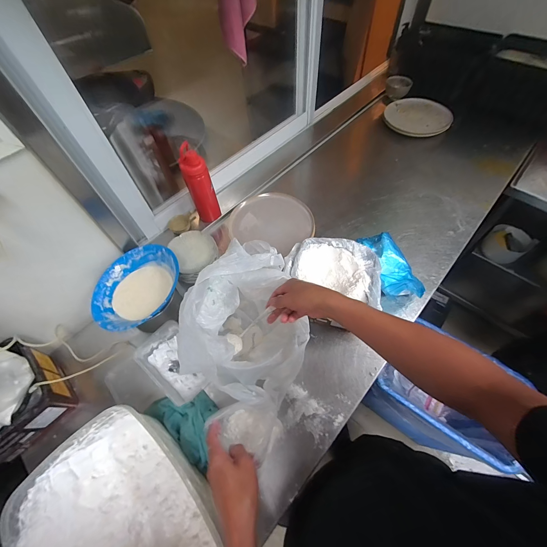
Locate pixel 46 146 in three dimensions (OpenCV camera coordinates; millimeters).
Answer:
(-385, -216, 447)

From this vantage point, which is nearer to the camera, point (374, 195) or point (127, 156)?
point (127, 156)

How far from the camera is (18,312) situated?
57.1cm

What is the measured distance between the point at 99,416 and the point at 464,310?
163.0 centimetres

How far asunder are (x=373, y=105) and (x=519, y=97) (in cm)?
51.4

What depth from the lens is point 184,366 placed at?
44.3 centimetres

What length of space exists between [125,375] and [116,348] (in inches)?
2.92

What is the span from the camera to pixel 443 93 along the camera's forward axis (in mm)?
1089

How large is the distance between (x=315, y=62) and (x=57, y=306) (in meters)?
1.08

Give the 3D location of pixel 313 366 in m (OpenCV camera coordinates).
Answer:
(0.096, 0.223, 0.635)

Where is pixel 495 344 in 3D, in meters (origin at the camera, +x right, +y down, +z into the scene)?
(1.160, 0.372, 1.379)

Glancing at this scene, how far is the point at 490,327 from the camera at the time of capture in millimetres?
1363

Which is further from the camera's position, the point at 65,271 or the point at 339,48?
the point at 339,48

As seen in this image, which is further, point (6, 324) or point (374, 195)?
point (374, 195)

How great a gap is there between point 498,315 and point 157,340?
154.1 cm

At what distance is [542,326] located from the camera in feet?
3.80

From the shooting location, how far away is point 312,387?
0.61 meters

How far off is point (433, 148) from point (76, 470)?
1.42m

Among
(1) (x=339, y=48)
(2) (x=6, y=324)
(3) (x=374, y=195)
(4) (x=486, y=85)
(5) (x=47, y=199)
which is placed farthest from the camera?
(1) (x=339, y=48)

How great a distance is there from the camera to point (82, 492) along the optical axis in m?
0.48

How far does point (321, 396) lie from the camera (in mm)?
593

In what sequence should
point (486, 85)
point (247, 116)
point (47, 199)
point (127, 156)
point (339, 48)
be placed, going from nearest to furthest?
1. point (47, 199)
2. point (127, 156)
3. point (486, 85)
4. point (339, 48)
5. point (247, 116)

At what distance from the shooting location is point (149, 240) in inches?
32.39
